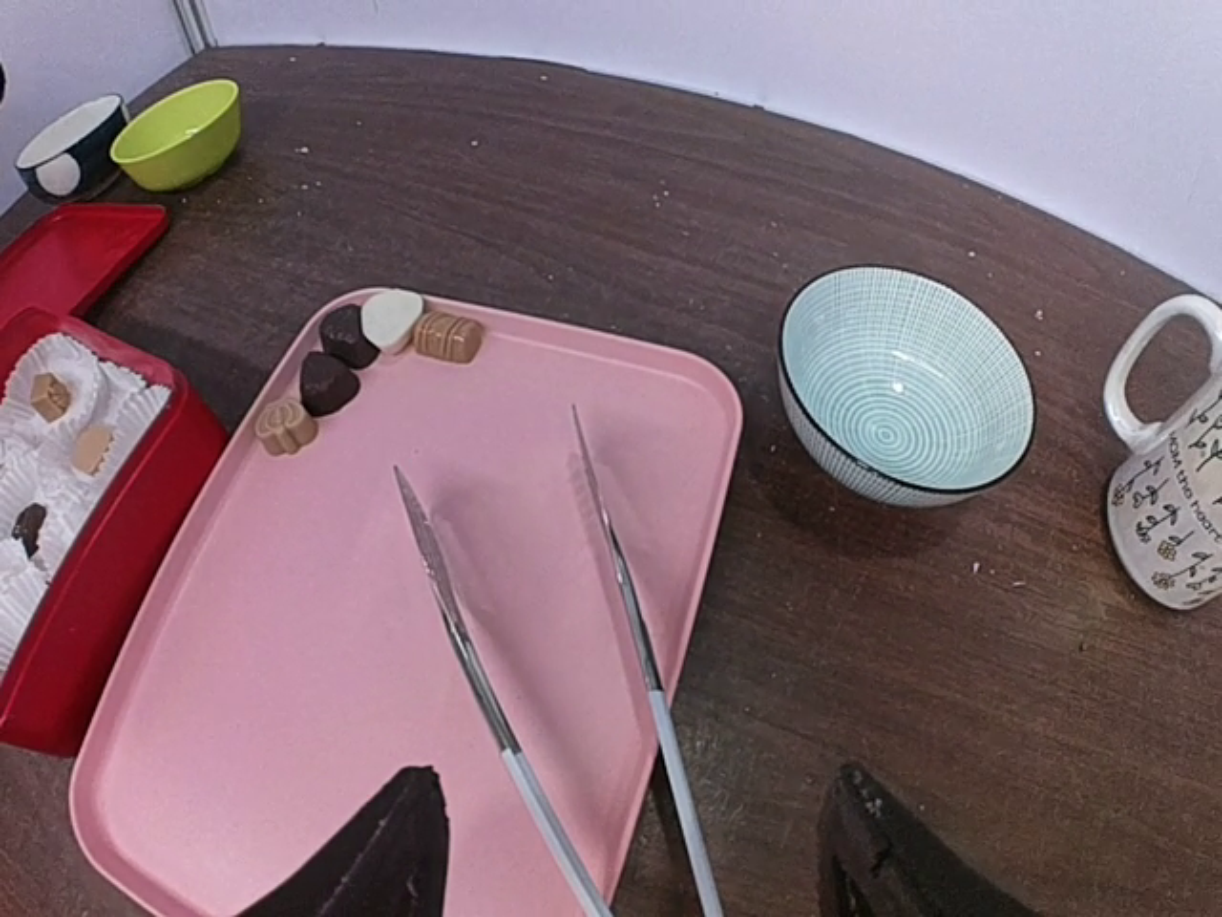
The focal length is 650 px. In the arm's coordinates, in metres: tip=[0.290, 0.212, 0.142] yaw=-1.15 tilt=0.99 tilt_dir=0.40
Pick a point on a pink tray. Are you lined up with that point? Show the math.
Pink tray: pixel (287, 673)
Going straight down, the gripper lands at: (625, 815)
Offset right in the image ≈ -0.132 m
Offset up in the image ≈ 0.047 m
Image right, in the arm's axes = (cos(yaw), sin(yaw)) = (cos(-1.15), sin(-1.15)) = (0.408, -0.913)
Image up, in the arm's axes = (-sin(yaw), cos(yaw)) = (0.913, 0.408)
Move = offset right · image right + offset up · image up = -0.132 · (0.408, -0.913) + 0.047 · (0.913, 0.408) = (-0.011, 0.140) m
Goal = tip + move = (0.290, 0.212) + (-0.011, 0.140) = (0.279, 0.352) m
Distance to move = √((-0.011)² + 0.140²) = 0.140 m
Lined up (within 0.02 m)? 0.140 ≥ 0.02, so no
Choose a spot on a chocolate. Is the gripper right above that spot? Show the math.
Chocolate: pixel (329, 383)
Going straight down, the gripper lands at: (625, 815)
Offset right in the image ≈ -0.133 m
Offset up in the image ≈ 0.177 m
Image right, in the arm's axes = (cos(yaw), sin(yaw)) = (cos(-1.15), sin(-1.15)) = (0.408, -0.913)
Image up, in the arm's axes = (-sin(yaw), cos(yaw)) = (0.913, 0.408)
Move = offset right · image right + offset up · image up = -0.133 · (0.408, -0.913) + 0.177 · (0.913, 0.408) = (0.107, 0.194) m
Goal = tip + move = (0.290, 0.212) + (0.107, 0.194) = (0.397, 0.406) m
Distance to move = √(0.107² + 0.194²) = 0.222 m
Lined up (within 0.02 m)? 0.222 ≥ 0.02, so no
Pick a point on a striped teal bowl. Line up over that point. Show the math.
Striped teal bowl: pixel (905, 390)
Going straight down, the gripper lands at: (625, 815)
Offset right in the image ≈ 0.131 m
Offset up in the image ≈ 0.168 m
Image right, in the arm's axes = (cos(yaw), sin(yaw)) = (cos(-1.15), sin(-1.15)) = (0.408, -0.913)
Image up, in the arm's axes = (-sin(yaw), cos(yaw)) = (0.913, 0.408)
Move = offset right · image right + offset up · image up = 0.131 · (0.408, -0.913) + 0.168 · (0.913, 0.408) = (0.207, -0.051) m
Goal = tip + move = (0.290, 0.212) + (0.207, -0.051) = (0.497, 0.161) m
Distance to move = √(0.207² + (-0.051)²) = 0.213 m
Lined up before the move (within 0.02 m)? 0.213 ≥ 0.02, so no
